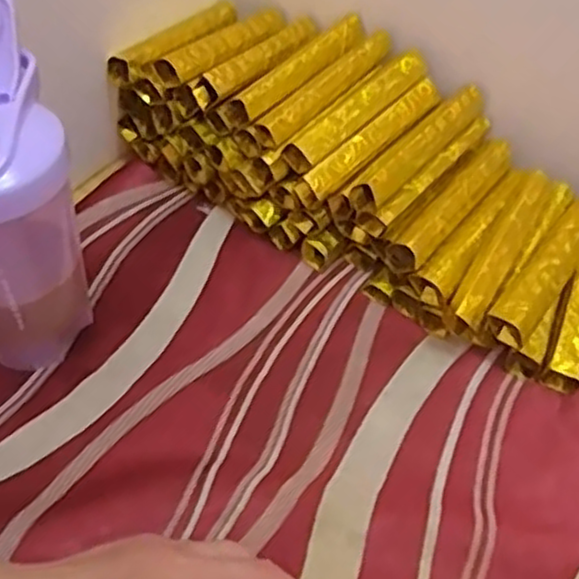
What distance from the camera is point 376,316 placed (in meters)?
0.50

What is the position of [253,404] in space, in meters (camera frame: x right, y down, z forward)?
(-0.022, 0.070, 0.455)

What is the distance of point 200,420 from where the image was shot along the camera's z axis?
44.4cm

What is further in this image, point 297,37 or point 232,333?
point 297,37

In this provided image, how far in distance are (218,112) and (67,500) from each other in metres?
0.28

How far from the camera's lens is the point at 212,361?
1.565 feet

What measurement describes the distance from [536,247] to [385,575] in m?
0.24

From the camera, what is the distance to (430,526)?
40.4 cm

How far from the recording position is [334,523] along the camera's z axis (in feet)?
1.32

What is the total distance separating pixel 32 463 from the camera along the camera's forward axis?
42.1 cm

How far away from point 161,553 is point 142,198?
302mm

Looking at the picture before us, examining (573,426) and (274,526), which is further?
(573,426)

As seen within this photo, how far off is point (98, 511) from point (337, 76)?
1.090ft

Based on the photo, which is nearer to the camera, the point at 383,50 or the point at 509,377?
the point at 509,377

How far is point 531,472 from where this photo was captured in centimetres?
43.2

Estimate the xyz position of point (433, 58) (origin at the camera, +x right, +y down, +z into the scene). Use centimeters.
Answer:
(13.4, -21.5, 69.5)

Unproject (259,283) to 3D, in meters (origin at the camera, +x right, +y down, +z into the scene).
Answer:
(-0.021, -0.004, 0.523)

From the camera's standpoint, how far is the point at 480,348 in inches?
19.39

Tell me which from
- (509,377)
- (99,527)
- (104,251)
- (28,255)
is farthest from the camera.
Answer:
(104,251)

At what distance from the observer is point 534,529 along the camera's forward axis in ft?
1.33

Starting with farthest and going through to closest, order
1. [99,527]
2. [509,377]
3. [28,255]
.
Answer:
[509,377]
[28,255]
[99,527]

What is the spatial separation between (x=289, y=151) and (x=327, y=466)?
0.21m

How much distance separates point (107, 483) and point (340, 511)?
13.0 centimetres
